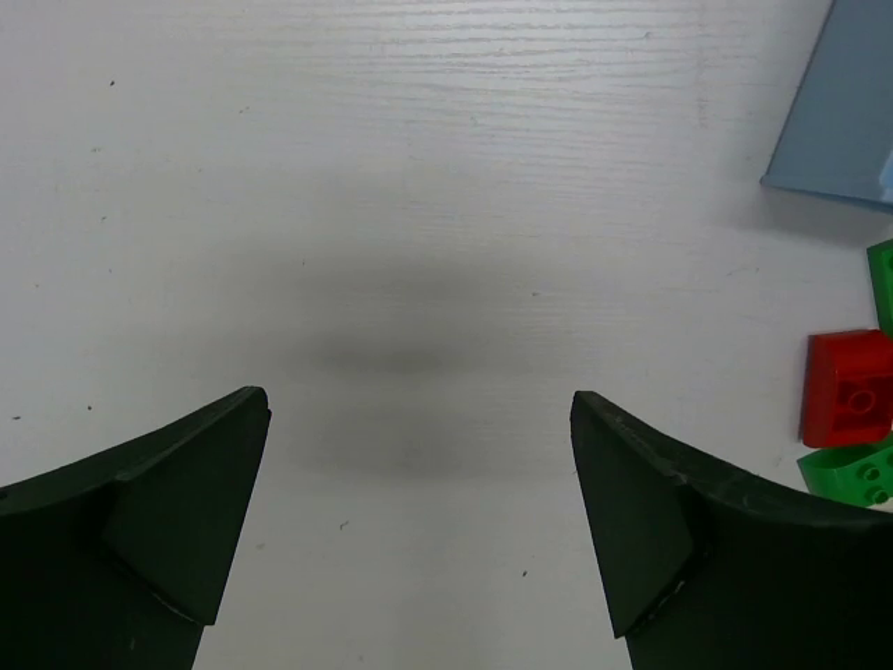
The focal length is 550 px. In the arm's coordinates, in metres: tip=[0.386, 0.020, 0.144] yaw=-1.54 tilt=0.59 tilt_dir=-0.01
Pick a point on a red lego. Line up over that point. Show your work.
Red lego: pixel (847, 398)
Spot straight below the gripper: (420, 298)
Offset right in the image ≈ 0.213 m
Offset up in the image ≈ -0.047 m
Image right, in the arm's axes = (cos(yaw), sin(yaw)) = (cos(-1.54), sin(-1.54)) = (0.031, -1.000)
Image up, in the arm's axes = (-sin(yaw), cos(yaw)) = (1.000, 0.031)
Move = offset right × image right + offset up × image up = 0.213 × (0.031, -1.000) + (-0.047) × (1.000, 0.031) = (-0.040, -0.214) m
Goal = tip + move = (0.386, 0.020) + (-0.040, -0.214) = (0.346, -0.194) m
Length of the move = √((-0.040)² + (-0.214)²) = 0.218 m
Lined up before moving (within 0.02 m)? 0.218 ≥ 0.02, so no
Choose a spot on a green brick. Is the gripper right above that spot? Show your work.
Green brick: pixel (882, 251)
Spot straight below the gripper: (420, 298)
Offset right in the image ≈ 0.222 m
Offset up in the image ≈ 0.025 m
Image right, in the arm's axes = (cos(yaw), sin(yaw)) = (cos(-1.54), sin(-1.54)) = (0.031, -1.000)
Image up, in the arm's axes = (-sin(yaw), cos(yaw)) = (1.000, 0.031)
Move = offset right × image right + offset up × image up = 0.222 × (0.031, -1.000) + 0.025 × (1.000, 0.031) = (0.032, -0.221) m
Goal = tip + move = (0.386, 0.020) + (0.032, -0.221) = (0.418, -0.201) m
Length of the move = √(0.032² + (-0.221)²) = 0.223 m
Lined up (within 0.02 m)? 0.223 ≥ 0.02, so no
